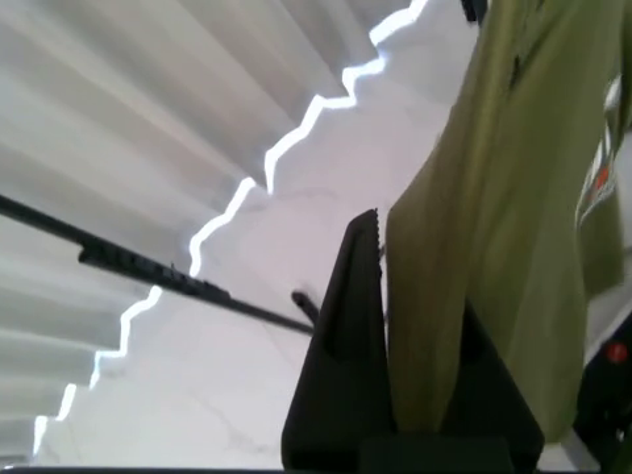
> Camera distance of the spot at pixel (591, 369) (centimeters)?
66.3 cm
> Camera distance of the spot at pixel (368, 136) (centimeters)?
140.6 cm
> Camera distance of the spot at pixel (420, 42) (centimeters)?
143.9 cm
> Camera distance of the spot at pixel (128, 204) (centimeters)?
136.3 cm
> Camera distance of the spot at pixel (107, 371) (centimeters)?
158.0 cm
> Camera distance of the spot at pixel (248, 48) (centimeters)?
127.5 cm
